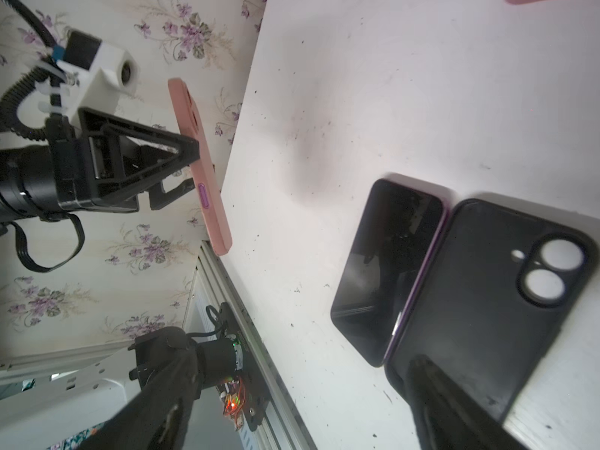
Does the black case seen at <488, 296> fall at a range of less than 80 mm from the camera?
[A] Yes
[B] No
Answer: [B]
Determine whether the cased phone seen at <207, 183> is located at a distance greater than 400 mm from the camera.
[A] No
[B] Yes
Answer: [A]
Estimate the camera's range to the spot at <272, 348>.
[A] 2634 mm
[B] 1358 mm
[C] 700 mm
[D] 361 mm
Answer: [D]
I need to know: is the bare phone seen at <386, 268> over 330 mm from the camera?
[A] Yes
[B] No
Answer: [B]
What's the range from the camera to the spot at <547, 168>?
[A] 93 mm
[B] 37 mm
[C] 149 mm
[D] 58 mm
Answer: [C]
